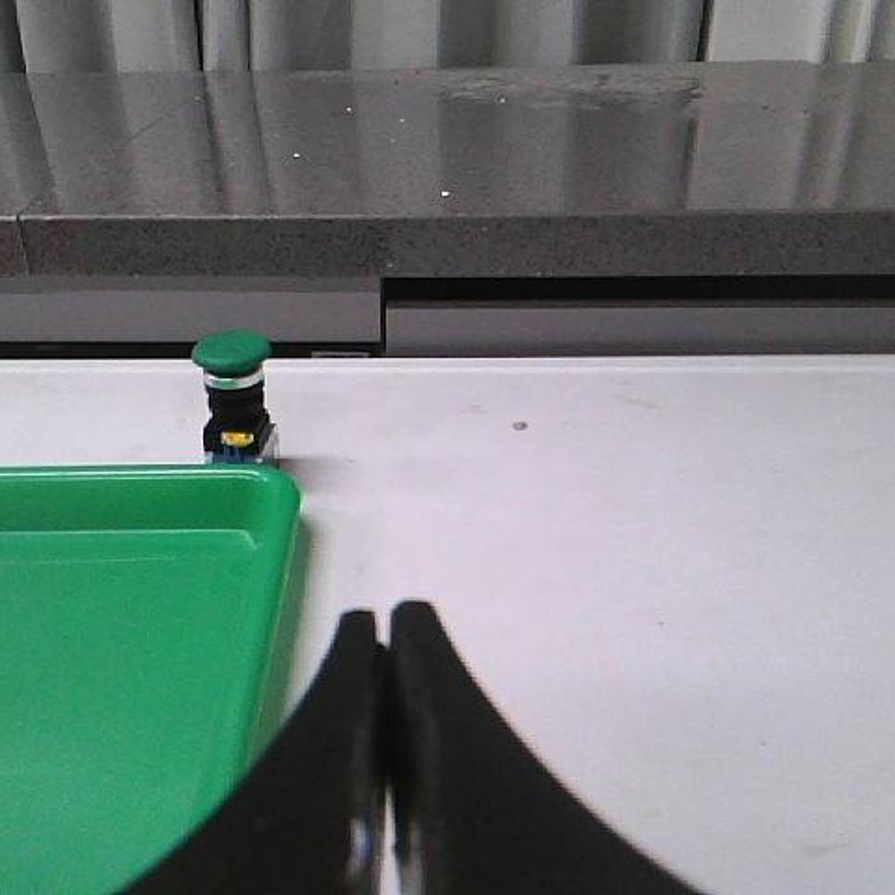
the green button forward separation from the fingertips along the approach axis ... 32.2 cm
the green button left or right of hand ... Left
